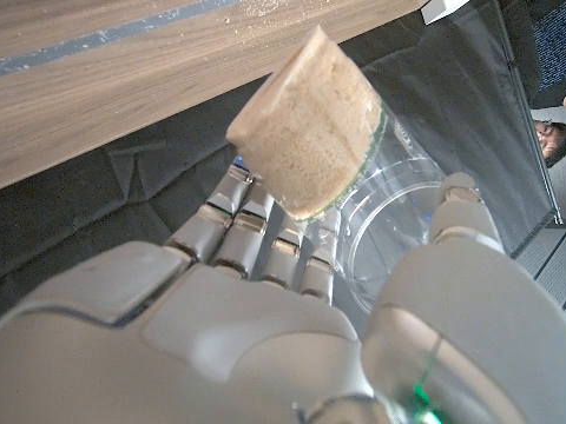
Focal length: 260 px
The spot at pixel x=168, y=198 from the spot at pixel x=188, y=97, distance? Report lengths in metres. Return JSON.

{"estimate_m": 0.17}

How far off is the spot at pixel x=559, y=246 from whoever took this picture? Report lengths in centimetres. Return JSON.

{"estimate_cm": 169}

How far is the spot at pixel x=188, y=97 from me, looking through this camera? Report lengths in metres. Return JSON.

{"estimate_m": 0.47}

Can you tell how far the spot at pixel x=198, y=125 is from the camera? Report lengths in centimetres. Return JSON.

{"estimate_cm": 53}

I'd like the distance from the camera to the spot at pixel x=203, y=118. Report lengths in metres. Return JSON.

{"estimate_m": 0.54}

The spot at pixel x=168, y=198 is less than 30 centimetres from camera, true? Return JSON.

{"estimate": false}

